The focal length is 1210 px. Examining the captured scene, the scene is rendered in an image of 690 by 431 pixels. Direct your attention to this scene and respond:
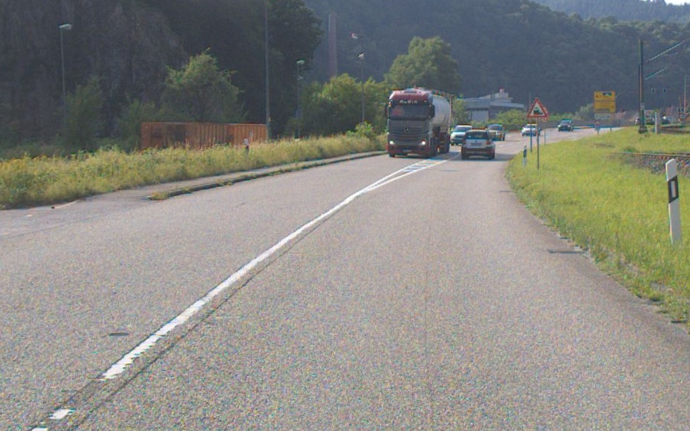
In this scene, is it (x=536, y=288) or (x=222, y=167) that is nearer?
(x=536, y=288)

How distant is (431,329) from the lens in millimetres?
9733

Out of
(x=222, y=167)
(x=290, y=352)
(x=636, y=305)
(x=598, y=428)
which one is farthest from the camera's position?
(x=222, y=167)

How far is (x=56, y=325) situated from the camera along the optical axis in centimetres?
1003

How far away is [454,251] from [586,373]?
8309 millimetres

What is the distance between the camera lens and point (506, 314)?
419 inches

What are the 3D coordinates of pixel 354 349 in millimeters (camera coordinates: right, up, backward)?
(72, -916, -8804)

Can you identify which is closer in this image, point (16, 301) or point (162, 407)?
point (162, 407)

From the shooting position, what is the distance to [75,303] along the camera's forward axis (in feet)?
36.7

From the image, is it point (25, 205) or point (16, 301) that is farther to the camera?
point (25, 205)

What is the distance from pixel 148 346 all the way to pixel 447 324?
2.48 meters

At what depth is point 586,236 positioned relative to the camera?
1701cm

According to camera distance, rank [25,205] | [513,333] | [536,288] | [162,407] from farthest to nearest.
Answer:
[25,205]
[536,288]
[513,333]
[162,407]

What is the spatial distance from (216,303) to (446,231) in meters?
8.51

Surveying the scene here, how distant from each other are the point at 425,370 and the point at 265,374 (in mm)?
1049

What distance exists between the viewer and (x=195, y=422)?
21.8 ft

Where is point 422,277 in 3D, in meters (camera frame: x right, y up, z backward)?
(0.85, -0.64, -13.25)

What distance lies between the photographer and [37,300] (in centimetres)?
1140

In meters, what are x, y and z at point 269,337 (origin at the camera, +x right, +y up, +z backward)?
(-0.57, -0.88, -9.43)

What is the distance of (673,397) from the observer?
23.3 ft

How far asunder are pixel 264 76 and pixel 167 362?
174 feet

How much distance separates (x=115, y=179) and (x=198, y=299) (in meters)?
19.8

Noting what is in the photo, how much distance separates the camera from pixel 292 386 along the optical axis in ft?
25.2
